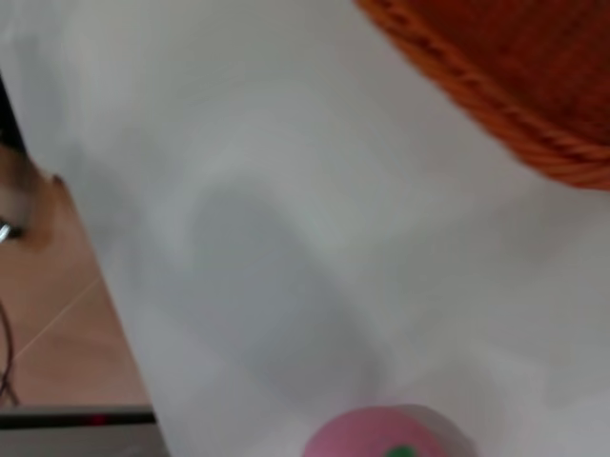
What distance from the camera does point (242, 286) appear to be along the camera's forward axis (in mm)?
348

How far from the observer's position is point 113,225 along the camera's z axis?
1.376ft

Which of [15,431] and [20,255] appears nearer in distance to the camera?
[15,431]

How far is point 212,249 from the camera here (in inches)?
14.45

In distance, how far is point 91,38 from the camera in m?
0.494

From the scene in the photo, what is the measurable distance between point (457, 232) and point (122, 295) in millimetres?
235

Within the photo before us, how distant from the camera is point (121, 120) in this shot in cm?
44.8

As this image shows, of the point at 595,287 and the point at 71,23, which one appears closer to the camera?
the point at 595,287

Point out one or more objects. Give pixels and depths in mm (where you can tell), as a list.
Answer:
- bare table (287, 190): 346 mm
- peach (386, 433): 257 mm
- orange basket (505, 86)

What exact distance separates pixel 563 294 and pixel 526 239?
0.030 m

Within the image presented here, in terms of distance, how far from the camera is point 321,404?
30.3cm

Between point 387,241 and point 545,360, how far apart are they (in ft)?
0.311

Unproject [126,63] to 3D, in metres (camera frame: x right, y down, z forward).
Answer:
(-0.147, -0.133, 0.463)

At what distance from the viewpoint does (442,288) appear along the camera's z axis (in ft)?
0.924

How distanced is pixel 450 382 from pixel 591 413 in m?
0.059

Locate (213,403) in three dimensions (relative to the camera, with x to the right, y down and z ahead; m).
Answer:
(-0.058, 0.102, 0.340)

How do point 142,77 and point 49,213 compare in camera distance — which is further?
point 49,213

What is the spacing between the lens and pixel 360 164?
12.72 inches
